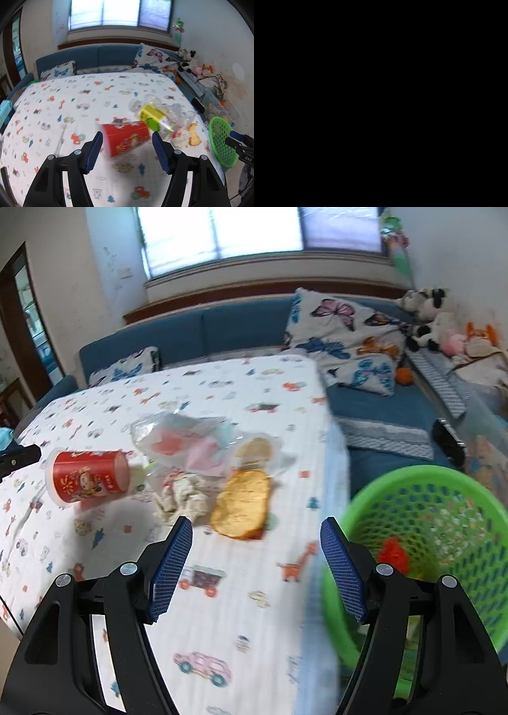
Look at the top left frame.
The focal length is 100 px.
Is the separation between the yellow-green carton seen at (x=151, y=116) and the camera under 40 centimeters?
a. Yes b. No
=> a
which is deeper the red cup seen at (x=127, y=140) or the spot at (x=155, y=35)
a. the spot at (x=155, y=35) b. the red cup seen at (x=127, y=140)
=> a
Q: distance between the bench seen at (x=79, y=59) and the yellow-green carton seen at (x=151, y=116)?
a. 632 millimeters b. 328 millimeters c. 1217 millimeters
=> c
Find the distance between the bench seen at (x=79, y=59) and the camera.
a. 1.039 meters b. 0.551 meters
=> a
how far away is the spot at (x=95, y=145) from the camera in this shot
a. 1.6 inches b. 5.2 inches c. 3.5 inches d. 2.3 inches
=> c
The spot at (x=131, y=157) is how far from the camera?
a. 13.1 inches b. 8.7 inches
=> b
